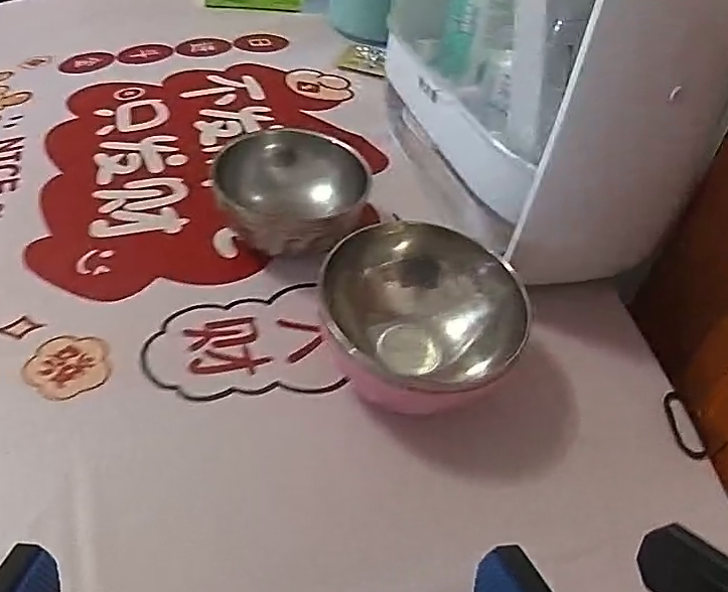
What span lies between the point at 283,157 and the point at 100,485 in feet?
0.86

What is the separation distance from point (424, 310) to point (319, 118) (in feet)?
0.93

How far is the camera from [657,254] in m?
0.46

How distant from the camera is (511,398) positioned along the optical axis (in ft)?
1.26

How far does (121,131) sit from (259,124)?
12.7cm

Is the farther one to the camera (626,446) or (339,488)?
(626,446)

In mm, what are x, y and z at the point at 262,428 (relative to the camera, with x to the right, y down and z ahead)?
(-57, 75, 343)

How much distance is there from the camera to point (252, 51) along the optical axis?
666mm

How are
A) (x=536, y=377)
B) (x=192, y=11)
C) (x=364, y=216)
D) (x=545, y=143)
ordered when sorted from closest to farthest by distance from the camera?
1. (x=545, y=143)
2. (x=536, y=377)
3. (x=364, y=216)
4. (x=192, y=11)

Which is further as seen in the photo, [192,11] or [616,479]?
[192,11]

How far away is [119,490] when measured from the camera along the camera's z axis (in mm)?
302

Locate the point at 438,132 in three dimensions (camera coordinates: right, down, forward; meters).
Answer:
(0.055, -0.117, 0.433)

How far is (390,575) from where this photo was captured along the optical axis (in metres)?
0.29

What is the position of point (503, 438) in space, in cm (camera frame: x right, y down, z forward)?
(8.6, 8.3, 36.3)

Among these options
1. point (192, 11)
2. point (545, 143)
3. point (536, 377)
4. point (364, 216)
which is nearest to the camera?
point (545, 143)

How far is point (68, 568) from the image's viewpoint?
0.876 feet

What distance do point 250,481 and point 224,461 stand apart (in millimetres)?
19

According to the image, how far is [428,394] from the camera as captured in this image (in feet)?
1.01

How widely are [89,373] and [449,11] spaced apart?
0.39 metres

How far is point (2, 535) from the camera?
270 millimetres

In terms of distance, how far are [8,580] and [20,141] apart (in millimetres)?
533

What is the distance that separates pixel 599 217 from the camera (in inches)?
15.25
